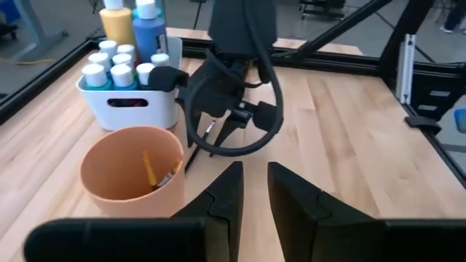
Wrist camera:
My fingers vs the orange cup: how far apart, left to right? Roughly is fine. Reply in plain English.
115 millimetres left.
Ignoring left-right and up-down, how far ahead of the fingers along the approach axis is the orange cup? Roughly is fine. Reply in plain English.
That'd be 80 millimetres.
